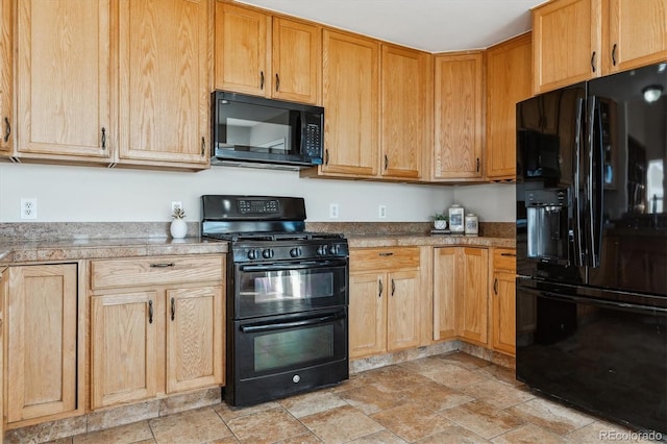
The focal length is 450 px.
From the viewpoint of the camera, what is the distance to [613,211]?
2205 mm

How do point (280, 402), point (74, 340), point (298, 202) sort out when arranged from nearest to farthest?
point (74, 340) → point (280, 402) → point (298, 202)

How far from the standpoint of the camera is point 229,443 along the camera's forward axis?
6.82 ft

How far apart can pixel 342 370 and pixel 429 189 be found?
1899 mm

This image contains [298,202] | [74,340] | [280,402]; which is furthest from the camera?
[298,202]

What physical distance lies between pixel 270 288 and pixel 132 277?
28.4 inches

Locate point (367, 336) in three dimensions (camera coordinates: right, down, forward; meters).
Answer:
(0.23, 0.77, 3.01)

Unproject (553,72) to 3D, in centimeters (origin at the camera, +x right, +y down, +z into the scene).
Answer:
(131, -89, 265)

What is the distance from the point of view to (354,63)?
3.22 meters

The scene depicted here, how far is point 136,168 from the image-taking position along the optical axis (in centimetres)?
272

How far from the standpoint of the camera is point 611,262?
7.30ft

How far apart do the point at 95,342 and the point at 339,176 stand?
186cm

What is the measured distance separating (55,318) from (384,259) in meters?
1.93

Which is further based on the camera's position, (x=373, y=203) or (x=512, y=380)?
(x=373, y=203)

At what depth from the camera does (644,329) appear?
210 centimetres

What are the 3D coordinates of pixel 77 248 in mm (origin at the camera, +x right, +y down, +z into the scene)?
(-1205, 125, 2102)

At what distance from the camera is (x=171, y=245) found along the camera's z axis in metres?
2.31

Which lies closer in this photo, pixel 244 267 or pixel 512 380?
pixel 244 267

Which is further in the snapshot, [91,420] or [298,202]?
[298,202]

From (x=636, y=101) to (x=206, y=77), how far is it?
228cm

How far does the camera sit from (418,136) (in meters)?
3.52

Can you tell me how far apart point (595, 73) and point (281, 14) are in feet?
6.24

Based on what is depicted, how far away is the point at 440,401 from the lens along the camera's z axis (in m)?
2.57
